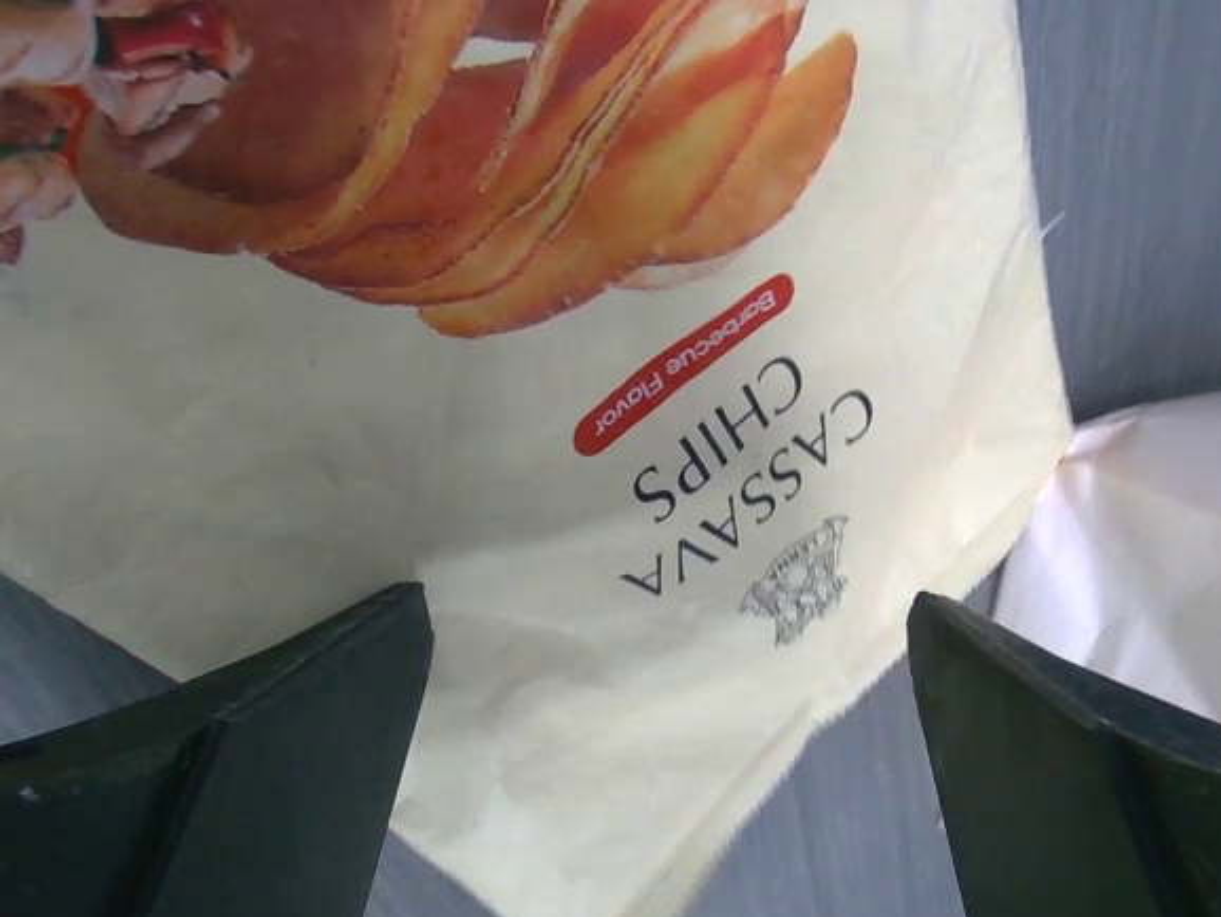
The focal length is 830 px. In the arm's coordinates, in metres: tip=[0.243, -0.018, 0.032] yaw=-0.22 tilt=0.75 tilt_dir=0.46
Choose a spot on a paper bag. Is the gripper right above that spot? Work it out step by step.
Paper bag: at (1179, 565)
Spot straight below the gripper: (630, 579)
Error right in the image ≈ 0.156 m
Error up in the image ≈ -0.030 m
Image right, in the arm's axes = (cos(yaw), sin(yaw)) = (cos(-0.22), sin(-0.22)) = (0.976, -0.218)
Image up, in the arm's axes = (-sin(yaw), cos(yaw)) = (0.218, 0.976)
Move = error right × image right + error up × image up = 0.156 × (0.976, -0.218) + (-0.030) × (0.218, 0.976) = (0.146, -0.063) m
New position = tip + move = (0.243, -0.018) + (0.146, -0.063) = (0.389, -0.081) m
Distance to move = √(0.146² + (-0.063)²) = 0.159 m
Lined up (within 0.02 m)? 0.159 ≥ 0.02, so no
